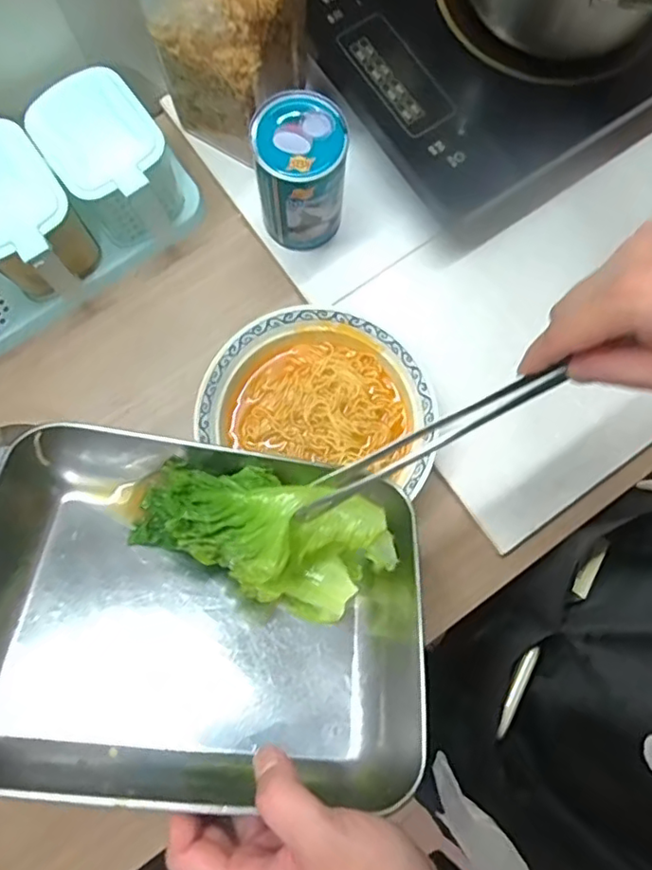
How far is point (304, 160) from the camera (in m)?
0.46
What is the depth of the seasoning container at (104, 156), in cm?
50.9
